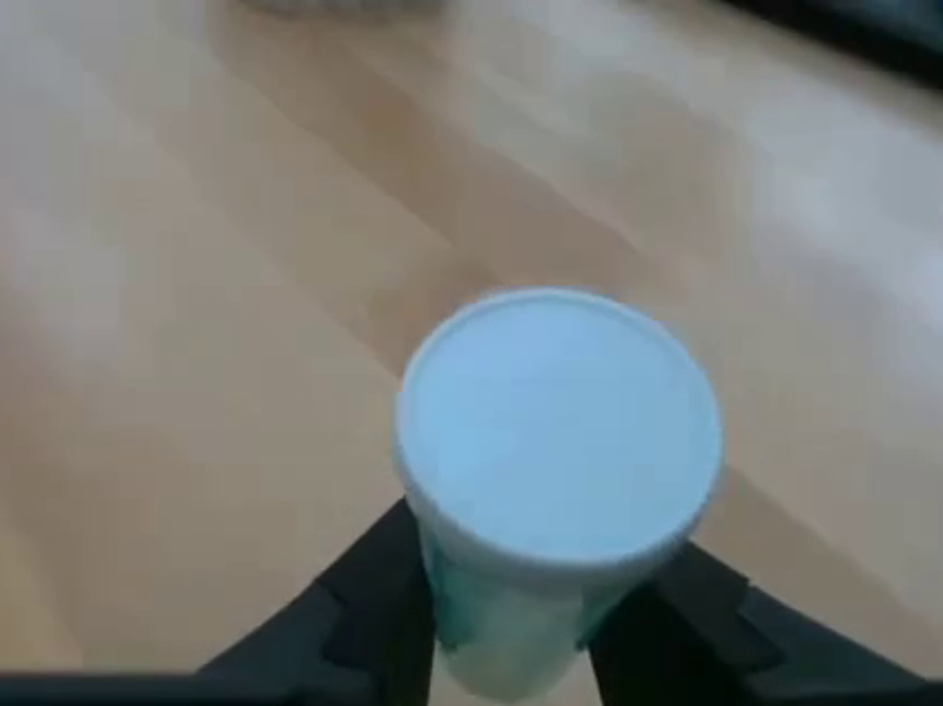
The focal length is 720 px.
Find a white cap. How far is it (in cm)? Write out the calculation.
Pixel: (556, 415)
Opposite edges: (395, 436), (721, 436)
Apparent span = 721 - 395 = 326 px
Real span ≈ 2.6 cm
Distance from the camera = focal length · real span / apparent span = 720 · 2.6 / 326 = 5.7 cm
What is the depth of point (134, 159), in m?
0.26
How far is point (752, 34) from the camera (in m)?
0.35
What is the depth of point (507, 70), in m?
0.31
